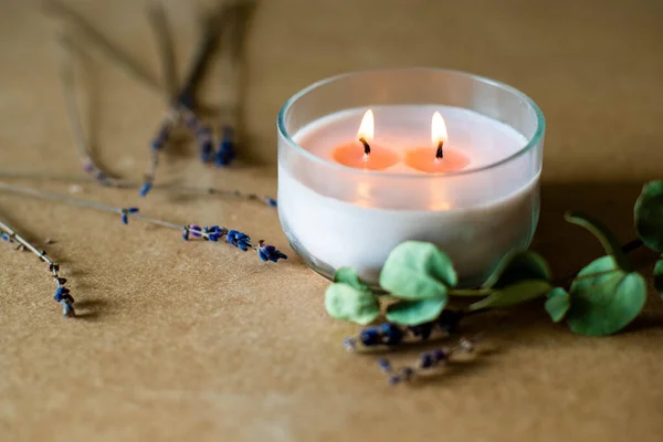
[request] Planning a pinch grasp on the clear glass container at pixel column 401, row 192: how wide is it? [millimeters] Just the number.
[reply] 95
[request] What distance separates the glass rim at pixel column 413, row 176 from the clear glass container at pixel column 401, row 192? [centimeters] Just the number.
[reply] 0.8
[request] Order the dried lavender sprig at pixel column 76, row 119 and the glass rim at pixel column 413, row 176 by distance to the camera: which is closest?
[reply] glass rim
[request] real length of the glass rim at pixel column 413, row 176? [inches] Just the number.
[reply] 3.8
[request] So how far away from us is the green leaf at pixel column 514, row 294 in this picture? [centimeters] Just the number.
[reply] 43.8
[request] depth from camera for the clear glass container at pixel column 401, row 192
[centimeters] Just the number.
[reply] 44.0
